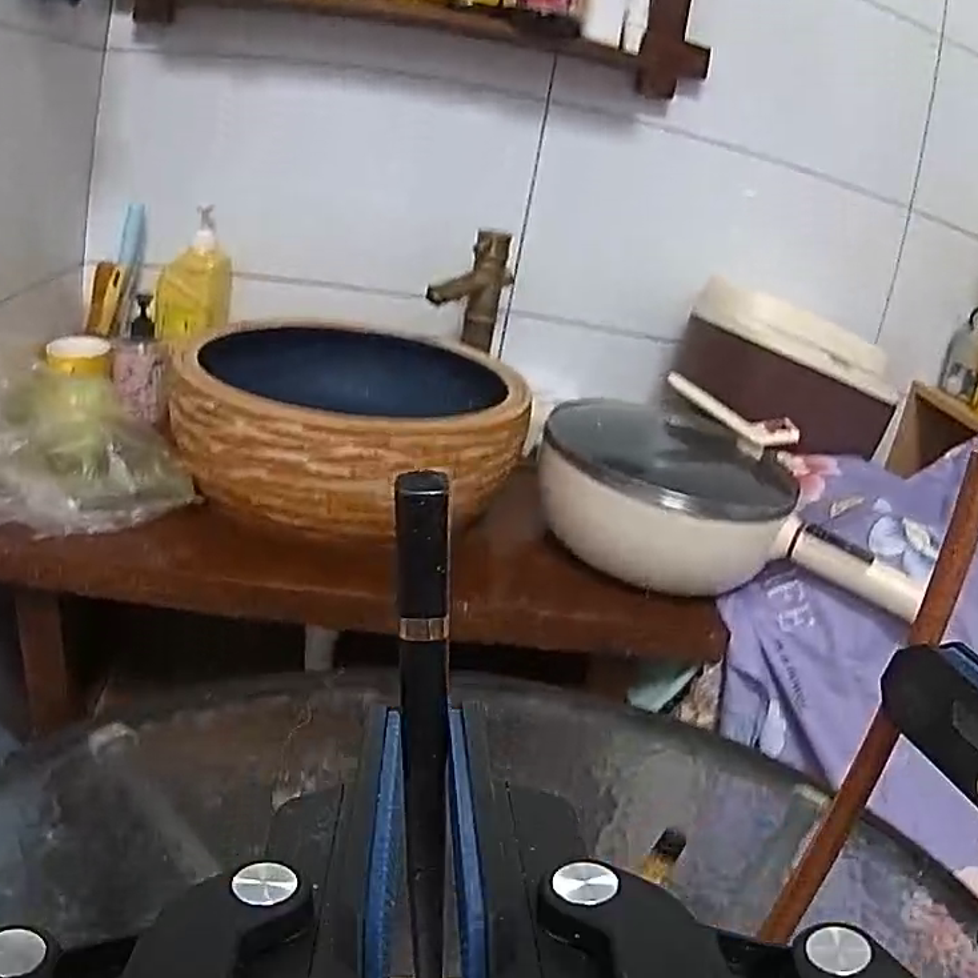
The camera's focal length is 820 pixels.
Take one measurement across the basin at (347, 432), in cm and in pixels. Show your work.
Real size ≈ 35.6 cm
Edges: (166, 410), (521, 459)
Size in the image = √((521 - 166)² + (459 - 410)²) = 358 px
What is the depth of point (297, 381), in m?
0.963
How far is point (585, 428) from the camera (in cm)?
84.2
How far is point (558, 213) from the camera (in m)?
1.042
